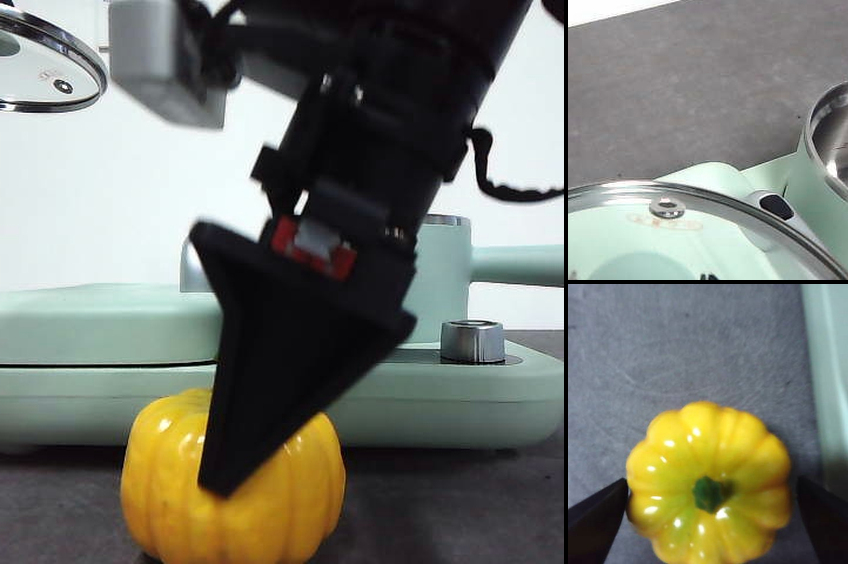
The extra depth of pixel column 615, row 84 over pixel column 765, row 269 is 43.5cm.
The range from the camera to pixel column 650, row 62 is 64.8cm.
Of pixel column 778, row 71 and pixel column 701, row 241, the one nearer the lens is pixel column 701, row 241.
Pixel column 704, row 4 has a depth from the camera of 76.2cm.
